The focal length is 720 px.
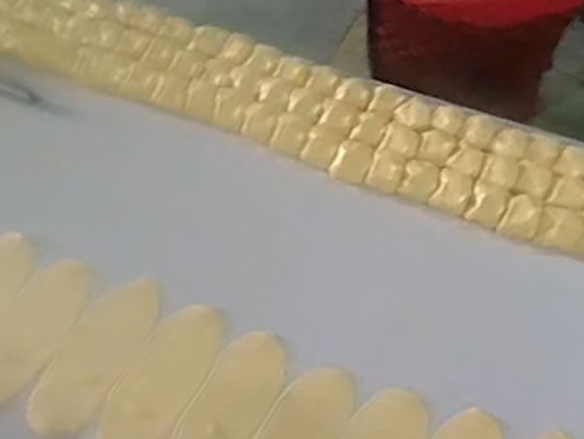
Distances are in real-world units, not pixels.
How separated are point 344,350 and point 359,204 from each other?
0.579 ft

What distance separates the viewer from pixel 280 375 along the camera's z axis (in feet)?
2.40

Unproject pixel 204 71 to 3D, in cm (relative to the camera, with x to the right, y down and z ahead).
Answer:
(-10.5, -18.3, 95.0)

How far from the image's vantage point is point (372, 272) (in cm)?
86.3

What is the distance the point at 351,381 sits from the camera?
720mm

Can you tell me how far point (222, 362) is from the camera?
74.9cm

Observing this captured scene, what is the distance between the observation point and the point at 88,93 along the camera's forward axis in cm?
95.6

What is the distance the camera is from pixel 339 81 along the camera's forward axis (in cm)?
92.4

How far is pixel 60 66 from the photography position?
0.98 meters

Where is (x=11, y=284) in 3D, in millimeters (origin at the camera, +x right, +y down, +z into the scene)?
(-303, 74, 833)

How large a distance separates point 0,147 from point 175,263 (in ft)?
0.83

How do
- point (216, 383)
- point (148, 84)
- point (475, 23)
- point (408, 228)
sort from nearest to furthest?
1. point (216, 383)
2. point (408, 228)
3. point (148, 84)
4. point (475, 23)

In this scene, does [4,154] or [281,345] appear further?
[4,154]

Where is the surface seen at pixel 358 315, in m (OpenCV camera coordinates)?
(0.082, 0.116, 0.864)

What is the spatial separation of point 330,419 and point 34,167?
18.72 inches

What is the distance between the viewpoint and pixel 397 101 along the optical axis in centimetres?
89.6

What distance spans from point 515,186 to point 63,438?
1.779 feet

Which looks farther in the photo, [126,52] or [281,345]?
[126,52]

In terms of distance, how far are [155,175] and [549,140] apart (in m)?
0.47

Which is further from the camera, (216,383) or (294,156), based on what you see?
(294,156)

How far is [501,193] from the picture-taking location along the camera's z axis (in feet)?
2.56

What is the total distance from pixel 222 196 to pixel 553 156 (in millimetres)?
393

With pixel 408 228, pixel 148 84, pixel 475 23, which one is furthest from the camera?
pixel 475 23
